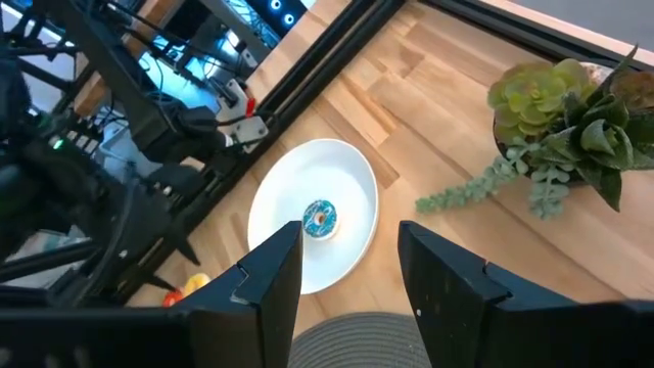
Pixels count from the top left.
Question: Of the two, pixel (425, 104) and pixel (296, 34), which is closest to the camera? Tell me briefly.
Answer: Looks like pixel (425, 104).

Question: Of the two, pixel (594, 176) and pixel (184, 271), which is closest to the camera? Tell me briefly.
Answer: Looks like pixel (594, 176).

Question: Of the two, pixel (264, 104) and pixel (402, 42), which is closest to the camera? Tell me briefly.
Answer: Looks like pixel (402, 42).

